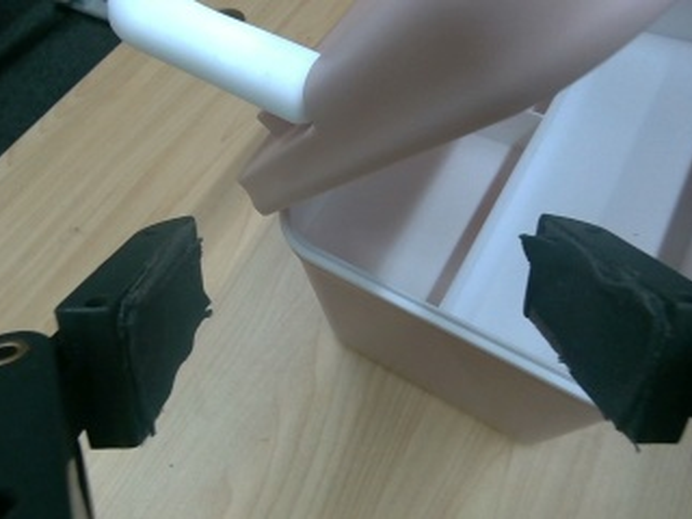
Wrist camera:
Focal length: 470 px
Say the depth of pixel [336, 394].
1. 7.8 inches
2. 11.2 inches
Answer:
2. 11.2 inches
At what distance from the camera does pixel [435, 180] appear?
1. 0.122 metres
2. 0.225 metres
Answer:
2. 0.225 metres
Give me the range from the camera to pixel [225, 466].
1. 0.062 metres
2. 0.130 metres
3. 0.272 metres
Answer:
3. 0.272 metres
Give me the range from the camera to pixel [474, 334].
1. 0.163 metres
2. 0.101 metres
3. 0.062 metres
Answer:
1. 0.163 metres
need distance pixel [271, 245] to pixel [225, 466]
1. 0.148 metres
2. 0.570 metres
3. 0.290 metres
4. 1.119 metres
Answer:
1. 0.148 metres
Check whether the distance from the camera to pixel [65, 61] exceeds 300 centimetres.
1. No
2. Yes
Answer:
1. No
